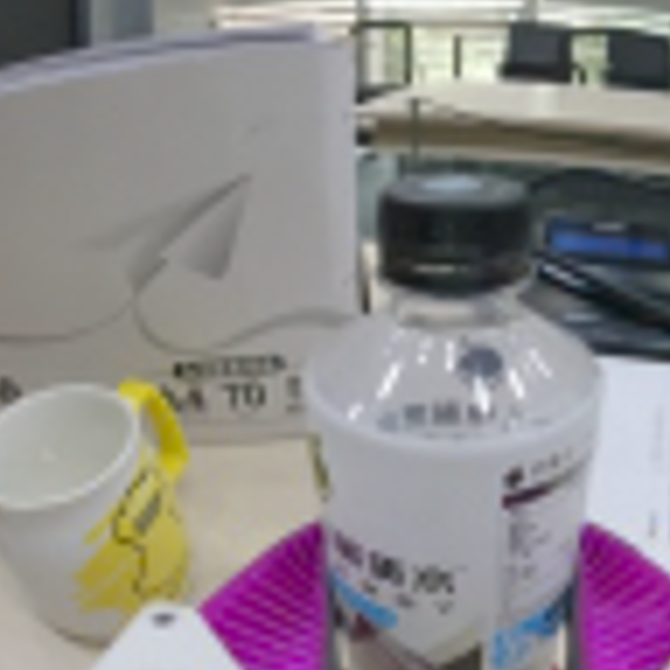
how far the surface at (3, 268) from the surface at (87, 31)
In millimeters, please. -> 4206 millimeters.
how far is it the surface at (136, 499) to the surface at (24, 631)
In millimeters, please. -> 110 millimeters.
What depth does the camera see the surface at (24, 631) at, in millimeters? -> 237 millimeters.
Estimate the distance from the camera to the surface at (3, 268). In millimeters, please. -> 297 millimeters.
